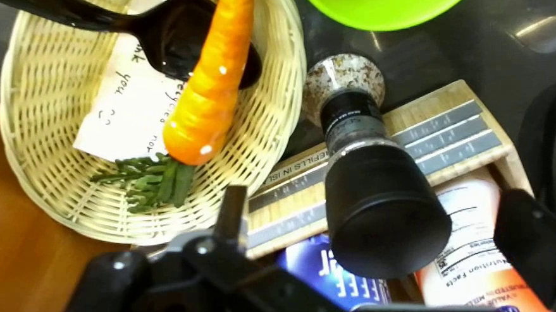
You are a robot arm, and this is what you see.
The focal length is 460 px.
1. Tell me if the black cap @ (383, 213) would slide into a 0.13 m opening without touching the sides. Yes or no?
yes
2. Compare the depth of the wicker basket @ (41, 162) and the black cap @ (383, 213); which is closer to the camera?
black cap
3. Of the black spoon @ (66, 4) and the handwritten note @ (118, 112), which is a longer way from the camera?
handwritten note
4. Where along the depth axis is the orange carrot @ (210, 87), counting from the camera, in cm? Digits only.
26.5
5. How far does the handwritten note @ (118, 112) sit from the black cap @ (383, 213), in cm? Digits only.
20.4
